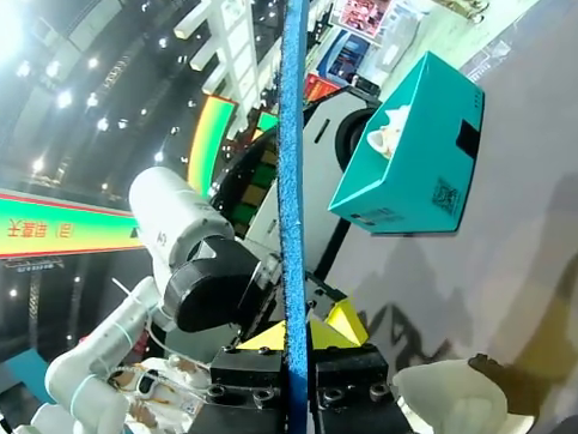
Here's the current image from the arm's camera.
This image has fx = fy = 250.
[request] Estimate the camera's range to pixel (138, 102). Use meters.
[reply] 4.94 meters
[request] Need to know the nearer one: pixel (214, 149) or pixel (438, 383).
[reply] pixel (438, 383)
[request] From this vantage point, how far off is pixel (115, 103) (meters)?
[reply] 4.37 meters
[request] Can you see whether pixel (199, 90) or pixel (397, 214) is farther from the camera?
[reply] pixel (199, 90)
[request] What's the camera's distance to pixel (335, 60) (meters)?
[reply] 6.54 meters
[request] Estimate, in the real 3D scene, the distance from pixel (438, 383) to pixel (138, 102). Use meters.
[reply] 6.78 meters
